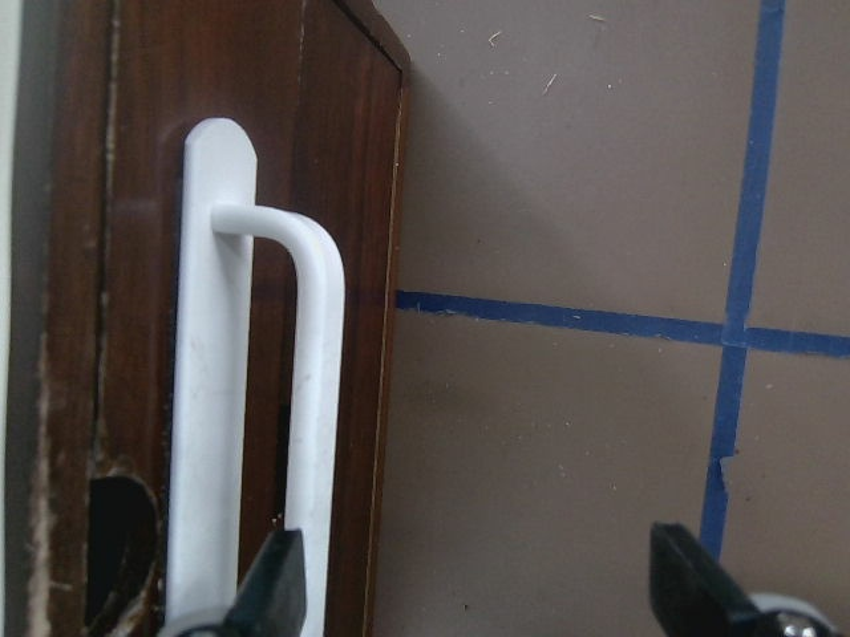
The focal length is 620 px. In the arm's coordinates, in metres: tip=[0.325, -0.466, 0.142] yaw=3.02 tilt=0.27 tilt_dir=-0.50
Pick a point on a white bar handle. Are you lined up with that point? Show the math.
White bar handle: at (222, 218)
Where the gripper would land: (528, 436)
Offset right in the image ~ -0.055 m
Offset up in the image ~ 0.084 m
Image right, in the arm's axes = (cos(yaw), sin(yaw)) = (cos(3.02), sin(3.02)) = (-0.993, 0.121)
Image up, in the arm's axes = (-sin(yaw), cos(yaw)) = (-0.121, -0.993)
Move = offset right * image right + offset up * image up = -0.055 * (-0.993, 0.121) + 0.084 * (-0.121, -0.993) = (0.044, -0.090) m
Goal = tip + move = (0.325, -0.466) + (0.044, -0.090) = (0.369, -0.556) m
Distance to move = sqrt(0.044**2 + (-0.090)**2) = 0.100 m
Lined up (within 0.02 m)? 0.100 >= 0.02, so no
